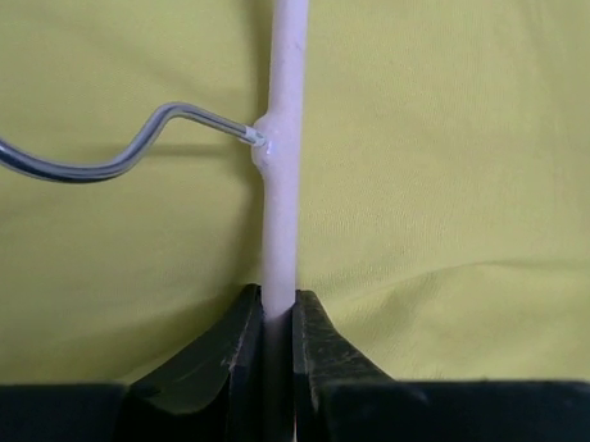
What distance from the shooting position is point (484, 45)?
0.199 meters

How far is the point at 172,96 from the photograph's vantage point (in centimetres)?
13.7

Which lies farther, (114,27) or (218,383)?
(114,27)

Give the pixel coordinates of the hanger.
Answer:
(282, 121)

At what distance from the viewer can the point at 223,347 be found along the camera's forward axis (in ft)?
0.311

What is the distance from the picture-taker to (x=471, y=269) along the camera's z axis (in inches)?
8.08

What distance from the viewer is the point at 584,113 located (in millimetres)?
247

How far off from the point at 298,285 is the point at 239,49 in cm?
7.2

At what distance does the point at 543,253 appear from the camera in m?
0.231

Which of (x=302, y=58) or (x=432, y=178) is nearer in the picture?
(x=302, y=58)

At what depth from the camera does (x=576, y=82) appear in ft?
0.791

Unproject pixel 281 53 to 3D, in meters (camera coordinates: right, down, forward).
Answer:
(-0.004, -0.045, 0.138)

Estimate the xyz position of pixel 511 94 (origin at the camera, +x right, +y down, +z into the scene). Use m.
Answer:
(0.091, -0.053, 0.212)

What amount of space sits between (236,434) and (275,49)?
103mm

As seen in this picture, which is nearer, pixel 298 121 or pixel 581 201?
pixel 298 121

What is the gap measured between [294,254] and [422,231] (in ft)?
0.215

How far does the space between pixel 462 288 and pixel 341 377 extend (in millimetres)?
137

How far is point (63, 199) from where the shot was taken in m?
0.120
